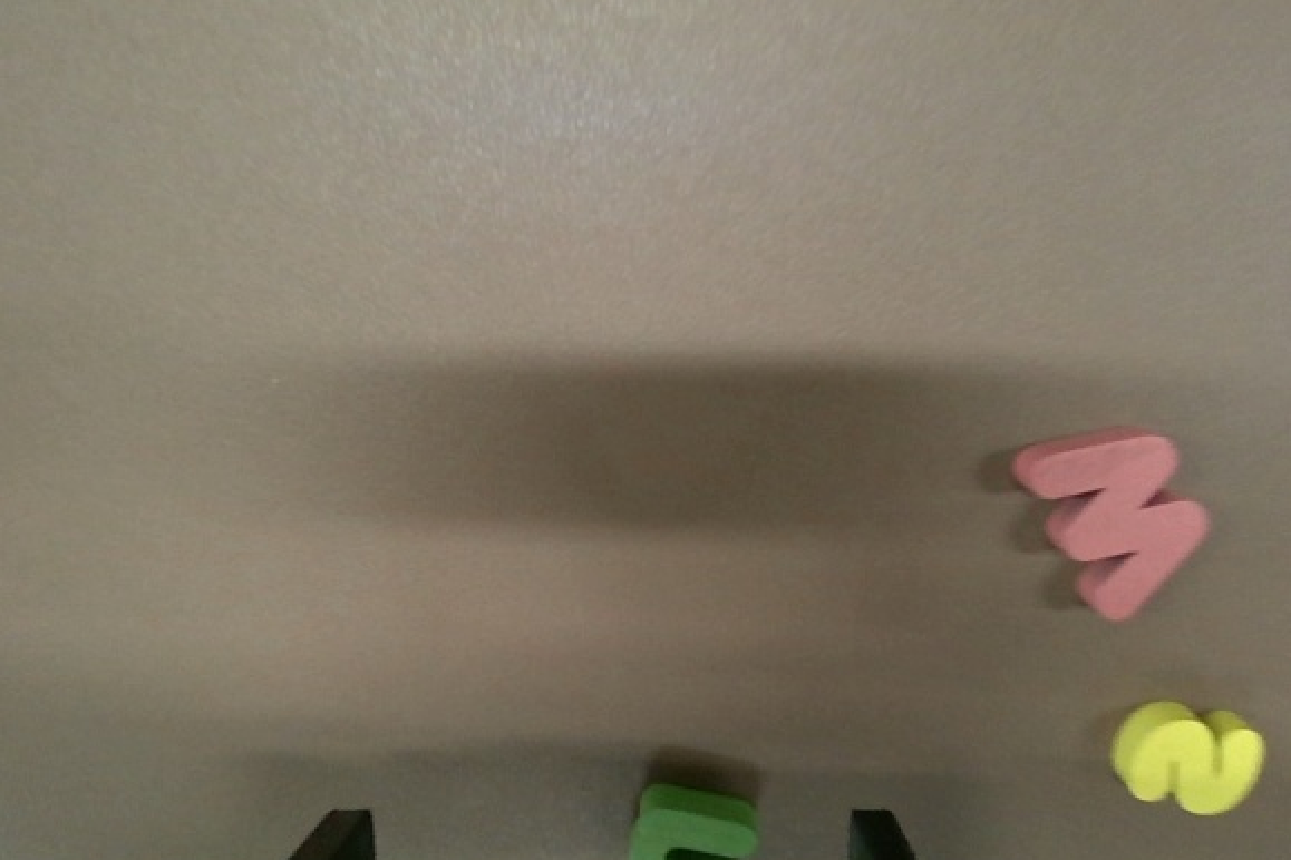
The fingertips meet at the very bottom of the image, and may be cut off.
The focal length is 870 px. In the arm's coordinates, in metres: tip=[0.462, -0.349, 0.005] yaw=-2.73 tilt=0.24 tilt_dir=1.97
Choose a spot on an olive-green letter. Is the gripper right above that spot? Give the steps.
Olive-green letter: pixel (692, 845)
Where the gripper would land: (616, 793)
Gap right in the image: about 0.016 m
Gap up in the image: about -0.007 m
Image right, in the arm's axes = (cos(yaw), sin(yaw)) = (cos(-2.73), sin(-2.73)) = (-0.916, -0.400)
Image up, in the arm's axes = (-sin(yaw), cos(yaw)) = (0.400, -0.916)
Move = gap right * image right + gap up * image up = 0.016 * (-0.916, -0.400) + (-0.007) * (0.400, -0.916) = (-0.017, 0.000) m
Target = tip + move = (0.462, -0.349) + (-0.017, 0.000) = (0.445, -0.349) m
Length of the move = sqrt((-0.017)^2 + 0.000^2) = 0.017 m
Lined up (within 0.02 m)? 0.017 < 0.02, so yes
